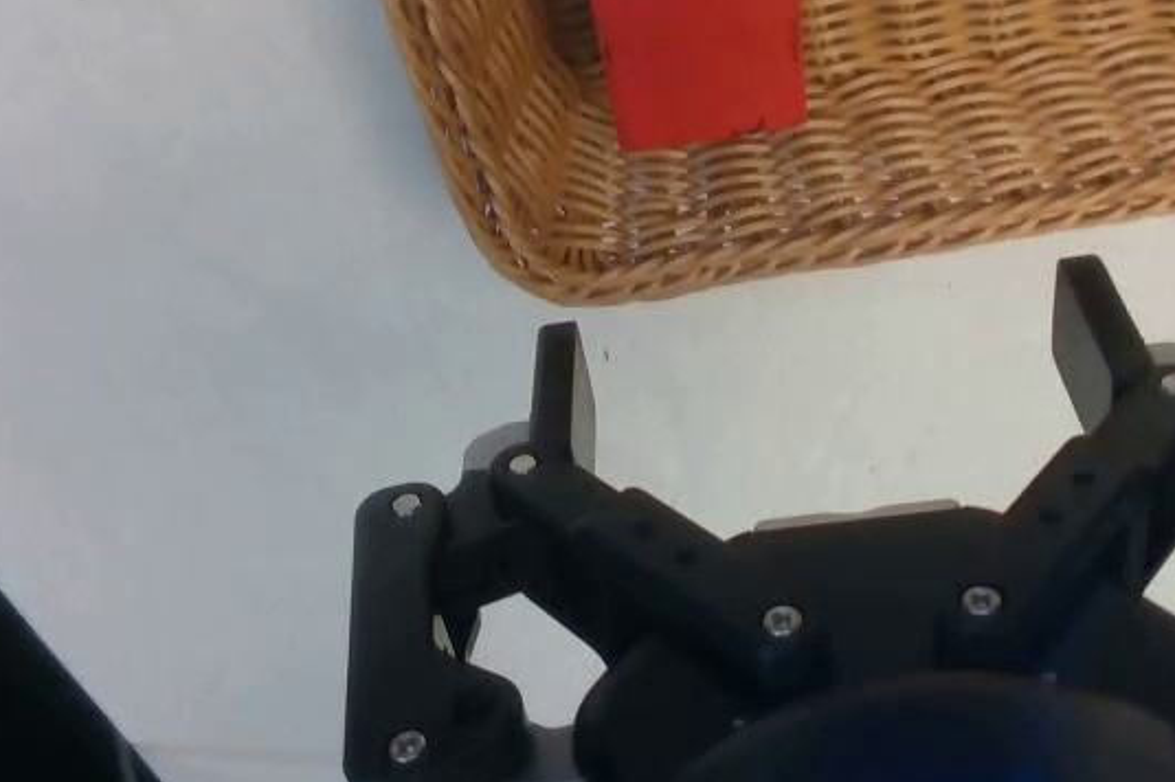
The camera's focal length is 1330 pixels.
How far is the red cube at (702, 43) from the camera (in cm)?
32.2
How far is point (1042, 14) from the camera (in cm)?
38.7
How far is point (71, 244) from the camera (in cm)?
45.2
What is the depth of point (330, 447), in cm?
52.7
